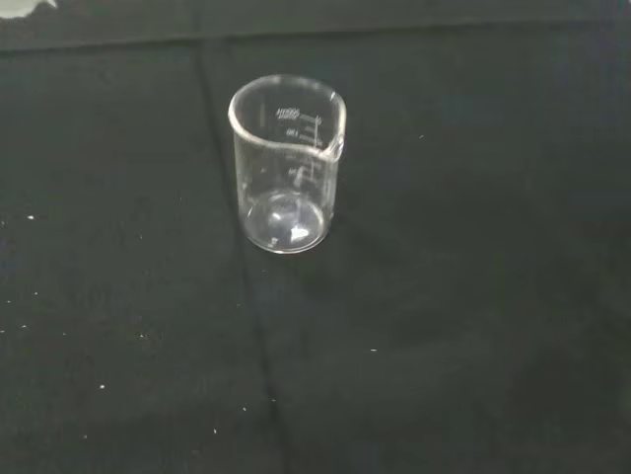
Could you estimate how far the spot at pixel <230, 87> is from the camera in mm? roughly 512mm
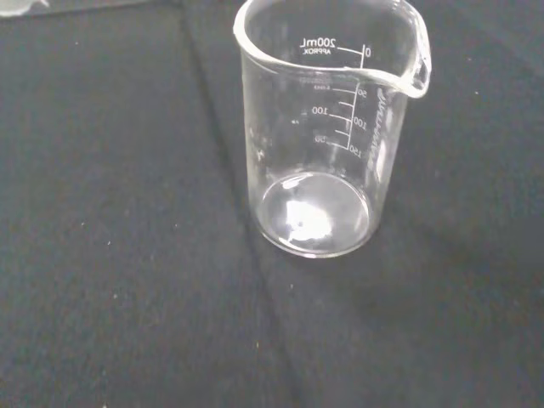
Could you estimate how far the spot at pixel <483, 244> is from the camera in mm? roughly 242mm
